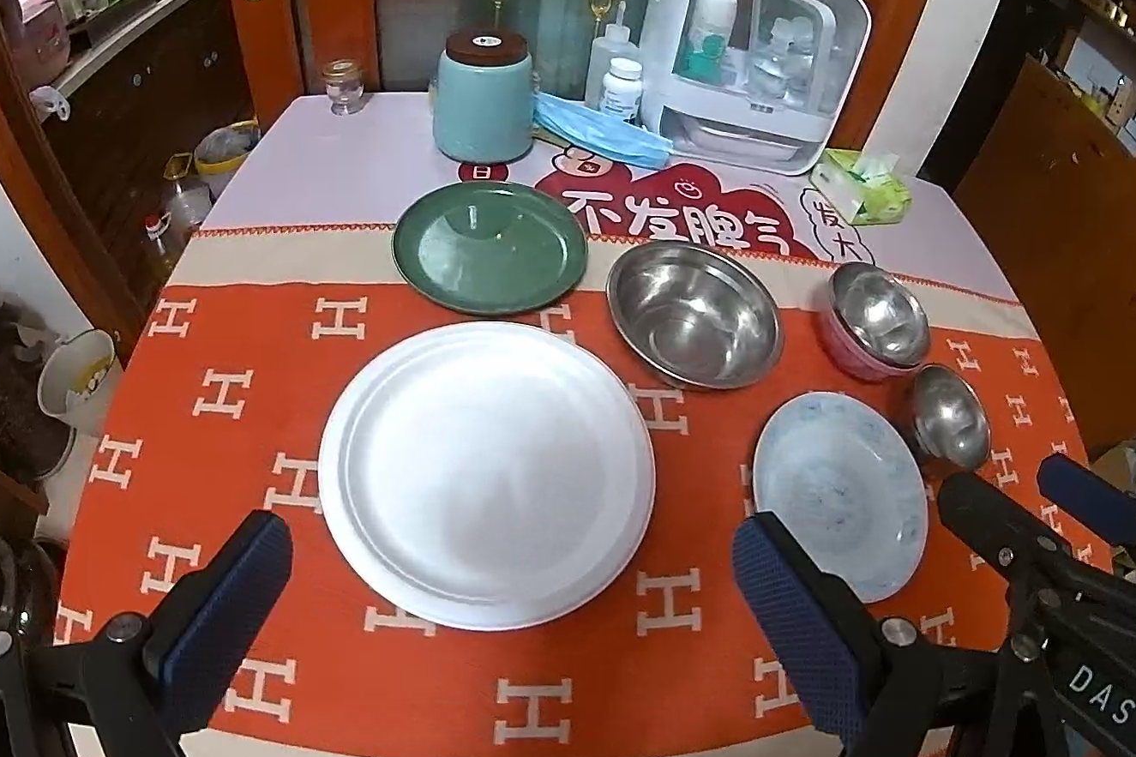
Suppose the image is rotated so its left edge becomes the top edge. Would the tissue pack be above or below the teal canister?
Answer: Below.
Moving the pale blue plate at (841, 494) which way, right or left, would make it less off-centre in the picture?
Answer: Left.
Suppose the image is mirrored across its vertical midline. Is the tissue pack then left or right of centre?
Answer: Left.
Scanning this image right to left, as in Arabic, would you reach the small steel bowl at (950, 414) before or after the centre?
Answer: Before.
